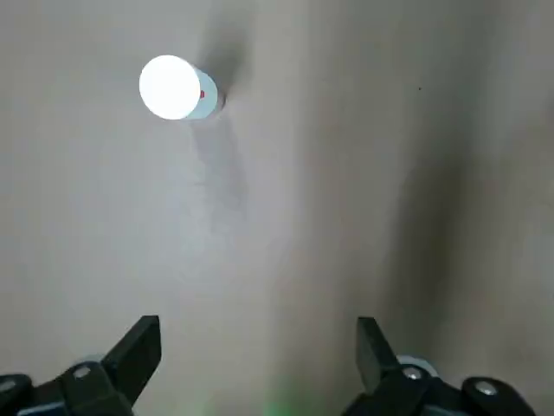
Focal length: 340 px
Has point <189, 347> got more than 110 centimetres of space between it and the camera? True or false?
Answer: False
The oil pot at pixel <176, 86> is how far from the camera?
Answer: Close to 32.3 centimetres.
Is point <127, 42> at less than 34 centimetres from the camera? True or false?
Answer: False
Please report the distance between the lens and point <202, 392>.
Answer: Roughly 63.8 centimetres from the viewpoint.
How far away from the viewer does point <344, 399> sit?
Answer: Somewhere near 65.1 centimetres.
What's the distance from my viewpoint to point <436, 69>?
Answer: About 49.2 centimetres.
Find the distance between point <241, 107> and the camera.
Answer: Its depth is about 49.9 centimetres.
